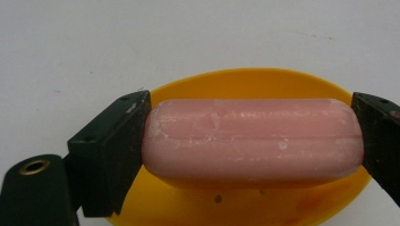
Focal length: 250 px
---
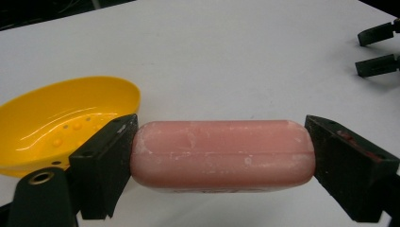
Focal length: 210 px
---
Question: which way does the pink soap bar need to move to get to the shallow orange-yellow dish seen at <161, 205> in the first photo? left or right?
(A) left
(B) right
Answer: A

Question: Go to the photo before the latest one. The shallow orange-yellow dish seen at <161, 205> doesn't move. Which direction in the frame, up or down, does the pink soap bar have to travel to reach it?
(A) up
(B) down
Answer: B

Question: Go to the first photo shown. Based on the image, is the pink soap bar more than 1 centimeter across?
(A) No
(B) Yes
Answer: B

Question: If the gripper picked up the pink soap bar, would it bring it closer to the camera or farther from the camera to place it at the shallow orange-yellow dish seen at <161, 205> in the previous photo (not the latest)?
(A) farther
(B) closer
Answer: A

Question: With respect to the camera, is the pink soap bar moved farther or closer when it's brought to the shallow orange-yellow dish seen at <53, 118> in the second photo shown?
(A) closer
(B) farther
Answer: B

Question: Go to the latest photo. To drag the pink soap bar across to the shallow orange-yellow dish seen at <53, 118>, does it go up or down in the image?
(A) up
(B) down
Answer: A

